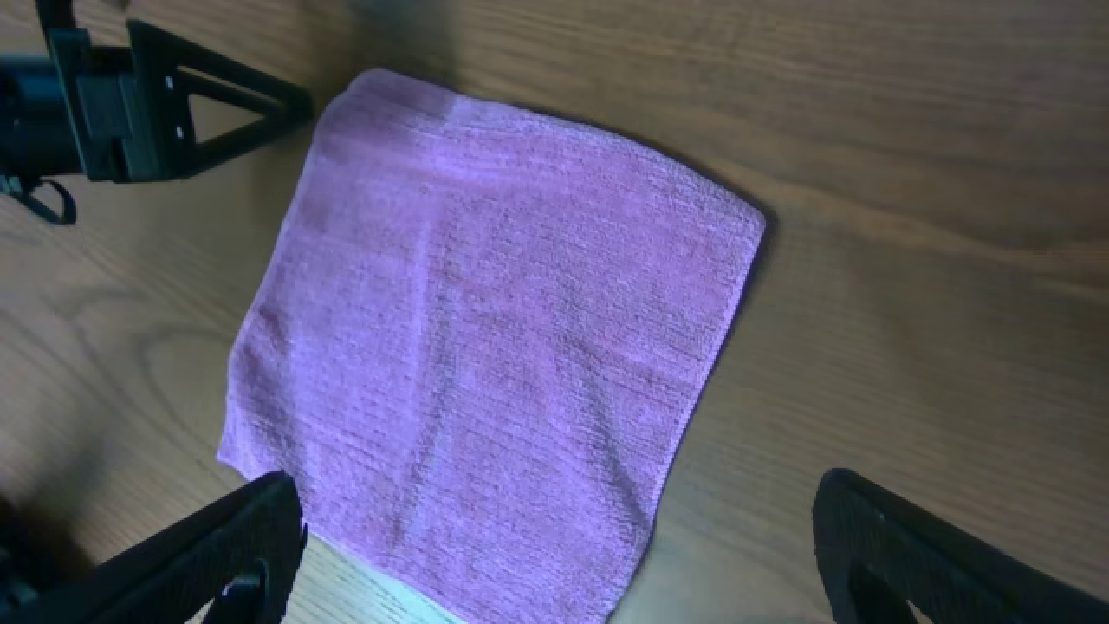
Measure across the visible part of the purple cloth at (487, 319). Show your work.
True size ≈ 28.4 cm
Endpoints: (392, 575), (562, 120)
Apparent size = √((562 - 392)² + (575 - 120)²) = 486 px
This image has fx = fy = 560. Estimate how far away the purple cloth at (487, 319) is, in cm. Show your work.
Distance = focal length · true size / apparent size = 560 · 28.4 / 486 = 32.7 cm
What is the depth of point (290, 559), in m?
0.092
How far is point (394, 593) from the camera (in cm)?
32.5
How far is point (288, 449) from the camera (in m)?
0.362
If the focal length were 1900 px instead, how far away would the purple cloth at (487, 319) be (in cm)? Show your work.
Distance = focal length · true size / apparent size = 1900 · 28.4 / 486 = 111.0 cm
